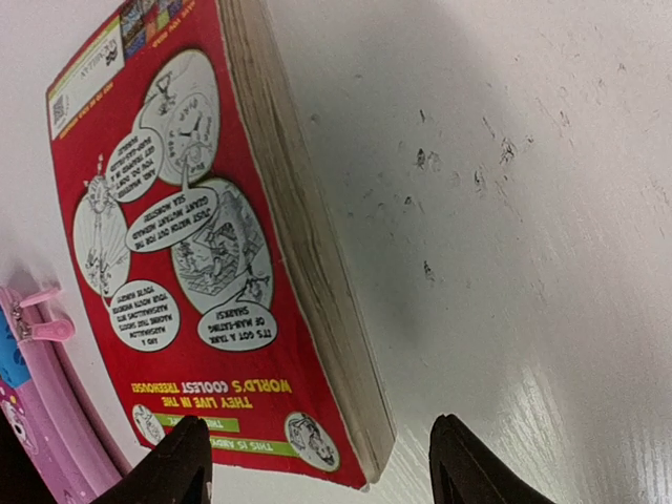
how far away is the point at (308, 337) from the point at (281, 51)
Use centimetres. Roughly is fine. around 9cm
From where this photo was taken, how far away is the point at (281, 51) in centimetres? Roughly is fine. around 11cm
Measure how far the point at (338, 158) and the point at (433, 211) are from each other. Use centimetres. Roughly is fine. around 3cm
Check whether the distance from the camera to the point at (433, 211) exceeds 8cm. yep
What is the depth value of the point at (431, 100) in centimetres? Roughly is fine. around 10cm
